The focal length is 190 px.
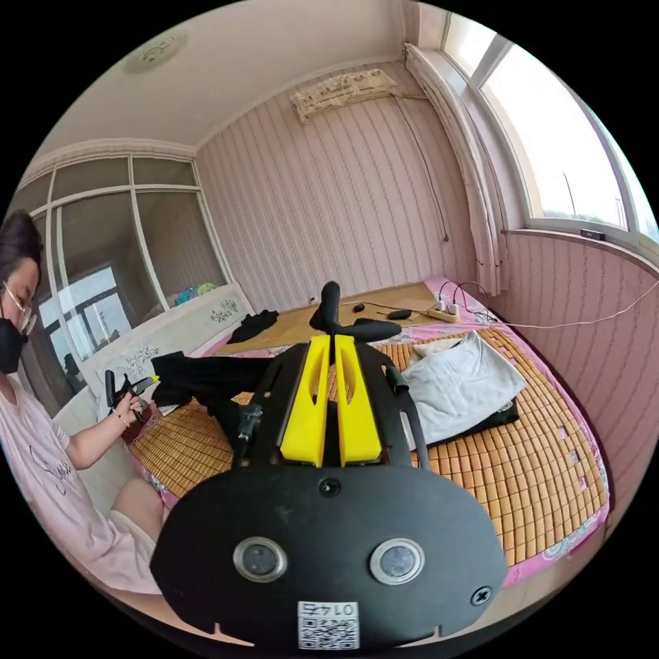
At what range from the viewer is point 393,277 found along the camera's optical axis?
1.593m

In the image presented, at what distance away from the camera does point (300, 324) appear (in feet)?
4.643

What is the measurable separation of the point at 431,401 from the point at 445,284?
1233 mm

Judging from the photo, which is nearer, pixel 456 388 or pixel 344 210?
pixel 456 388

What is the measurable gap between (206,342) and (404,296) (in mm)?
1647

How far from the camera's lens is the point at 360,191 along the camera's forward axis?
132.2cm

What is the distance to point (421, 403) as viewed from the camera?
0.402m

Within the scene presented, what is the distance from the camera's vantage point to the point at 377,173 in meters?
1.216

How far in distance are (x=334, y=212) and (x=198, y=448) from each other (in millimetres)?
1799

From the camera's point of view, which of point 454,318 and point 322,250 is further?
point 322,250

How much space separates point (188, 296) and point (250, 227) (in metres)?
0.897

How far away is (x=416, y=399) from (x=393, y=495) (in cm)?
43.0

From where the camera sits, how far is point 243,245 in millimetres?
1737

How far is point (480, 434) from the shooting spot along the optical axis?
32.6cm

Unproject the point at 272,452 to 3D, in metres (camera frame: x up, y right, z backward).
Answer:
(-0.039, -0.020, -0.057)

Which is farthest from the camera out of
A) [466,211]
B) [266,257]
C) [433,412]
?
[266,257]

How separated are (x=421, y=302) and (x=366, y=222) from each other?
0.852m

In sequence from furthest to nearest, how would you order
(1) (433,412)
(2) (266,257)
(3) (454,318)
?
(2) (266,257) → (3) (454,318) → (1) (433,412)

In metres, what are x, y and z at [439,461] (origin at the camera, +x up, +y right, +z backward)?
(-0.257, 0.224, -0.314)

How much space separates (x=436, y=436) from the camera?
0.332m

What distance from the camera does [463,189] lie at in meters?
1.081

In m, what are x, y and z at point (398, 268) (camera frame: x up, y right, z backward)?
(0.599, 0.575, -1.549)
